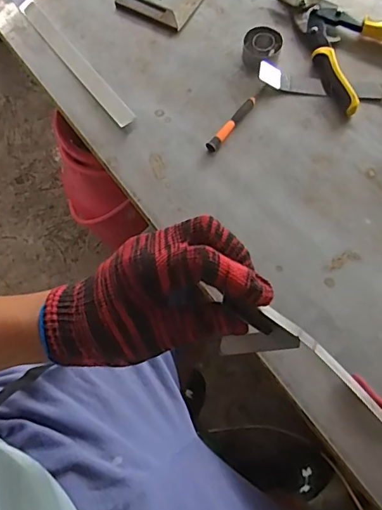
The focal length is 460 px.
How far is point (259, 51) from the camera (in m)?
0.638
